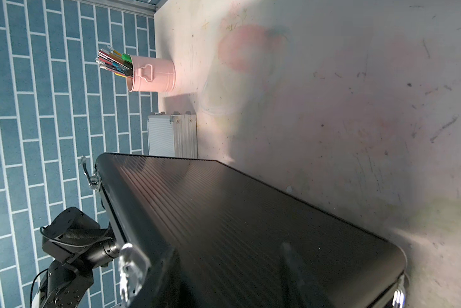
**open gripper how much for the pink pencil cup at (152, 70)?**
110 millimeters

**Along the viewing direction, how far away is the pink pencil cup at (152, 70)?**
569 millimeters

